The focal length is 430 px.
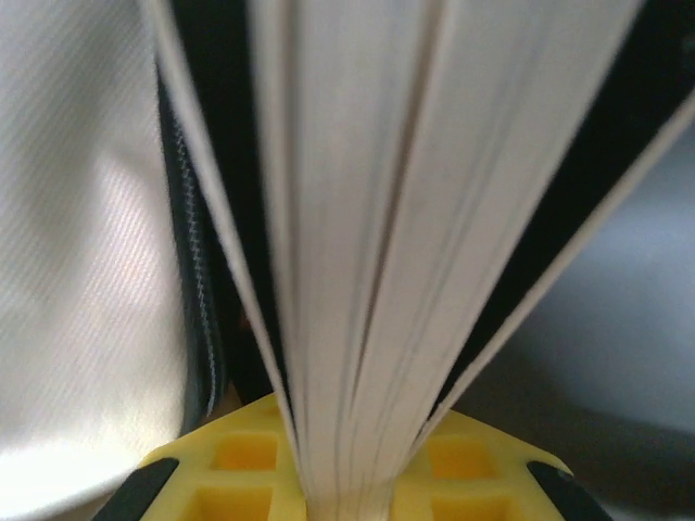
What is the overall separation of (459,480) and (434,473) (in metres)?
0.010

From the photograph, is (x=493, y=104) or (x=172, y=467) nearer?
(x=493, y=104)

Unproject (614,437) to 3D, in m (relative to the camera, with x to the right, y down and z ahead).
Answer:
(0.090, 0.059, 0.140)

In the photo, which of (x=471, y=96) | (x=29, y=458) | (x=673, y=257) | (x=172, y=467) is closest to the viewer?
(x=471, y=96)

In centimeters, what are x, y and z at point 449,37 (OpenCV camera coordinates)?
(0.9, -2.0, 3.8)

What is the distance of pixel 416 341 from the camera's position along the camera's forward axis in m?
0.052

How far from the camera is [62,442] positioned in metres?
0.085

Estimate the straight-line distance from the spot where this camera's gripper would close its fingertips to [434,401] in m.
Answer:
0.040

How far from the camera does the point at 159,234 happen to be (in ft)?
0.292

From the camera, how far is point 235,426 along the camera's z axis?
7.4 cm

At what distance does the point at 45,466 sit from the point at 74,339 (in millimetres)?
27

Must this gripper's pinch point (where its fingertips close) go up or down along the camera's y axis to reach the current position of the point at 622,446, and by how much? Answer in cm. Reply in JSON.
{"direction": "down", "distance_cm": 2.8}

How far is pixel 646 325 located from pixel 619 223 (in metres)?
0.029

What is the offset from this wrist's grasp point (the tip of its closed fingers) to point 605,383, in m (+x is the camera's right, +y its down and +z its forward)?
(0.083, 0.006, 0.043)

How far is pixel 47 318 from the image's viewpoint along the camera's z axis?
0.262ft

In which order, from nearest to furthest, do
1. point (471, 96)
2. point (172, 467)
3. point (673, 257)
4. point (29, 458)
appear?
point (471, 96), point (172, 467), point (29, 458), point (673, 257)

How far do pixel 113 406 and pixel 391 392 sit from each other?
0.065m

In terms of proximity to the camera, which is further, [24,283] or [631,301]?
[631,301]

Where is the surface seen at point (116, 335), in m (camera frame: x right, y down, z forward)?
(-0.046, 0.016, 0.086)

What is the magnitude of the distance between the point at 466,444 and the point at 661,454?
0.102 metres

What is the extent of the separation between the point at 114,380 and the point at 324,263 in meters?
0.066

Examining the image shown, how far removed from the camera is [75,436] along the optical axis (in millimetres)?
86

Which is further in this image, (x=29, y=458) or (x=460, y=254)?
(x=29, y=458)

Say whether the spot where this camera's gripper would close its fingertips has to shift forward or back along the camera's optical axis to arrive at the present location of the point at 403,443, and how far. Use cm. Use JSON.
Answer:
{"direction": "back", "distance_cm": 3.4}

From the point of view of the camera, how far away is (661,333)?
0.115 meters

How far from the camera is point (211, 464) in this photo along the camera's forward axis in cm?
6.3

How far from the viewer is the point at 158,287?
0.292ft
